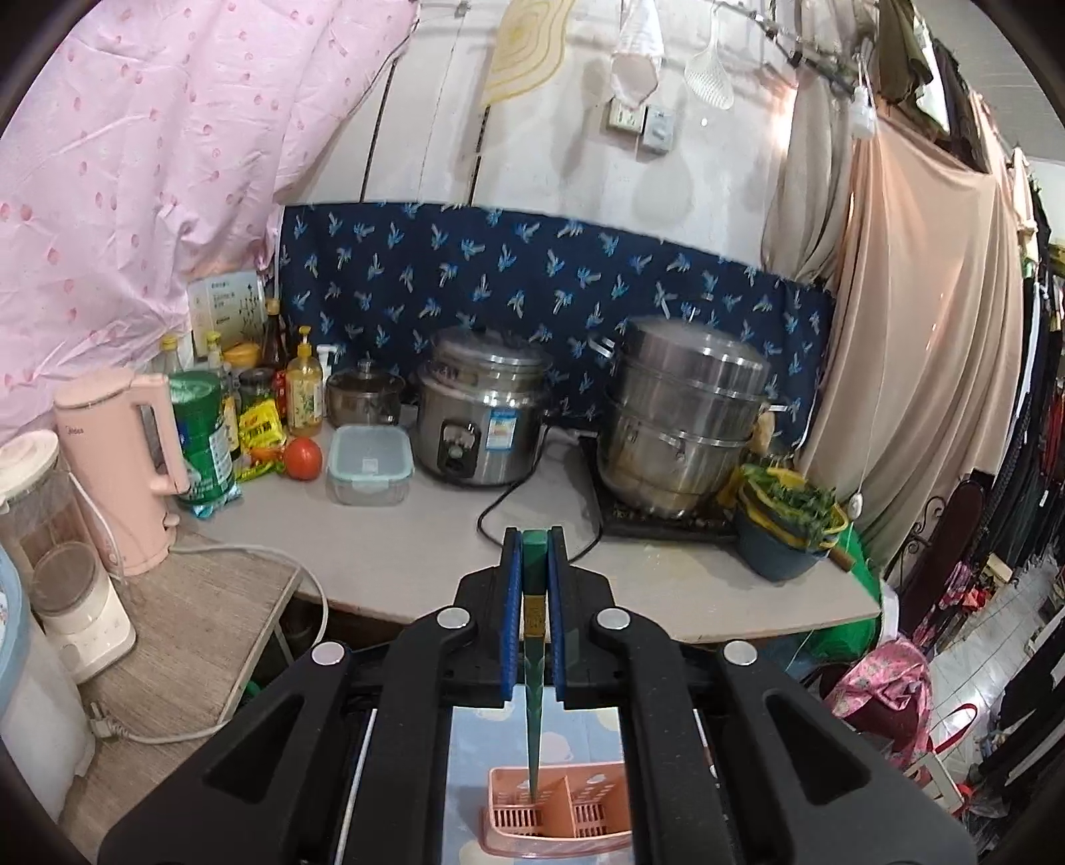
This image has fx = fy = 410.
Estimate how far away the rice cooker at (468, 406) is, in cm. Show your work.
Physical size ≈ 22.6 cm
Edges: (419, 401), (543, 414)
Size in pixels = √((543 - 419)² + (414 - 401)²) = 125 px
Depth = focal length · physical size / size in pixels = 410 · 22.6 / 125 = 74.1 cm
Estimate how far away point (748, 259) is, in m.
0.97
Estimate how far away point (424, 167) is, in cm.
83.9
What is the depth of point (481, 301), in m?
0.89
